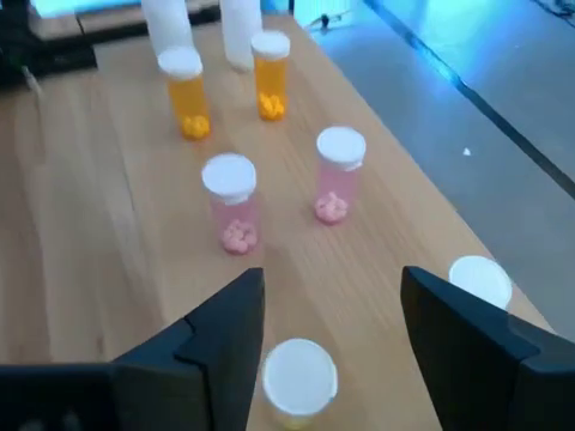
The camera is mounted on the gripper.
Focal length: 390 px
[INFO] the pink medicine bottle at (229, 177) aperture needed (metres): 0.023
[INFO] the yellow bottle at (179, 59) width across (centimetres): 2.3
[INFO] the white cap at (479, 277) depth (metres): 0.164
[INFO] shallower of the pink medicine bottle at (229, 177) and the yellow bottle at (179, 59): pink medicine bottle
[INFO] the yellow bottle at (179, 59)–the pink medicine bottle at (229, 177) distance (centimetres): 10.8
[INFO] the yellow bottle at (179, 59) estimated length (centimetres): 6.3
